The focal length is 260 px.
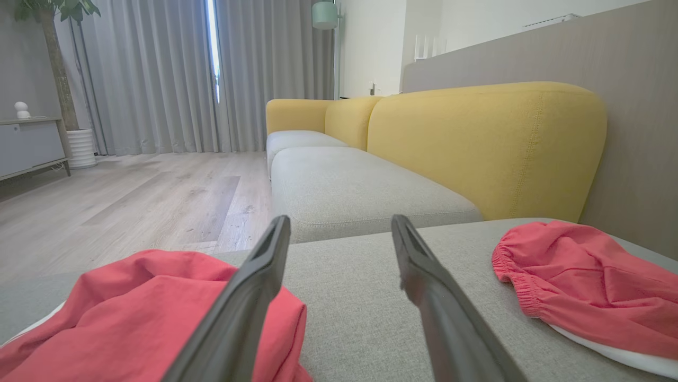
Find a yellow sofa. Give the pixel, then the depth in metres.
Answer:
(476,143), 0.787 metres

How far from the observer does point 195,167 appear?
2477mm

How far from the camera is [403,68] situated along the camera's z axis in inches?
69.14

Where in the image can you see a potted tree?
(52, 52)

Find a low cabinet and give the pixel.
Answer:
(27, 143)

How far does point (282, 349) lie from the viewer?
162mm

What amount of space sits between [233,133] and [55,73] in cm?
166.2

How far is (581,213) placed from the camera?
77.3 centimetres

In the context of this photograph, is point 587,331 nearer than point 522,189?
Yes

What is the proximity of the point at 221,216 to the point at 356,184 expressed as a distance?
95.2cm

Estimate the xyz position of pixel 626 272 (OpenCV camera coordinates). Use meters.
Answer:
(0.299, 0.072, 0.253)

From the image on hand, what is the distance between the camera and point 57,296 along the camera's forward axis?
292mm

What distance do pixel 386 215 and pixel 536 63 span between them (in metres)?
0.829

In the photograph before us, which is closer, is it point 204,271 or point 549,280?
point 204,271

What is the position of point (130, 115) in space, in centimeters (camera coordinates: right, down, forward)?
(-241.8, -101.7, 292.1)

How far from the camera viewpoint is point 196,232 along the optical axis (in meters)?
1.224

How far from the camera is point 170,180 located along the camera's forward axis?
203.7cm

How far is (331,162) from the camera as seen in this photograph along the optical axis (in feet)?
3.460

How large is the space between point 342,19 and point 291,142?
6.721ft

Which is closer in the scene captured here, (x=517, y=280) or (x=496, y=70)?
(x=517, y=280)
